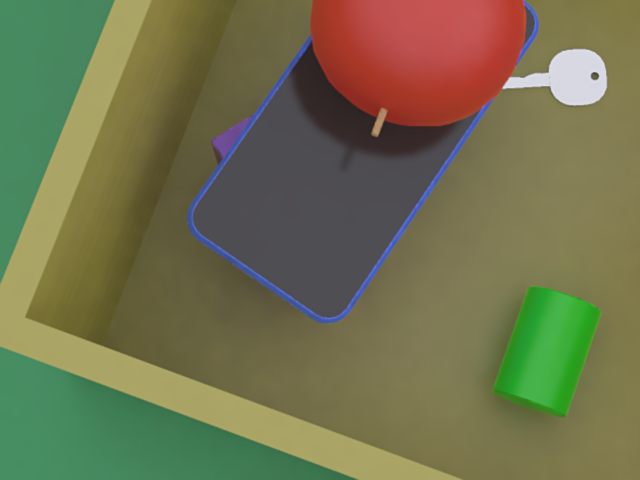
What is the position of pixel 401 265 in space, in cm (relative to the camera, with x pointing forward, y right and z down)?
(64.2, 3.6, 1.1)

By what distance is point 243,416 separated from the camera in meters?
0.466

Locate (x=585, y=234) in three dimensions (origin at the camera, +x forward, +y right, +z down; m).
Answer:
(0.645, 0.117, -0.002)

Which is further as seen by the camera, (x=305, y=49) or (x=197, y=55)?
(x=197, y=55)

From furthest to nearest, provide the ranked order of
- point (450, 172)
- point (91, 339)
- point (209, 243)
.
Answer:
point (450, 172), point (91, 339), point (209, 243)

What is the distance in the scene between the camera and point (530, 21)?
0.582 m

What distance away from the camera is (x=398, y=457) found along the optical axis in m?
0.464

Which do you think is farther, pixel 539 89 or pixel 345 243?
pixel 539 89

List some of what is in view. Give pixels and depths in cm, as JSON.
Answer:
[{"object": "cylinder", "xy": [547, 351], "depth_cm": 60.4}, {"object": "phone", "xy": [322, 189], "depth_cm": 56.6}]

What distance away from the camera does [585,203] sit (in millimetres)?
647

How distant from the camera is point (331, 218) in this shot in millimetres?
565

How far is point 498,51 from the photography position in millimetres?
510

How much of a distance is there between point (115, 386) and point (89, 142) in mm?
80

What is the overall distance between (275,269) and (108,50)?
12.0 cm

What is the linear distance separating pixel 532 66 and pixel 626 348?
13.2 cm

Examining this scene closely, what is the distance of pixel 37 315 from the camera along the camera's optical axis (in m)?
0.487

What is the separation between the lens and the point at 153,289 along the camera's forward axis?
2.098 ft

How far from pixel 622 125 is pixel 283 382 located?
0.621 ft
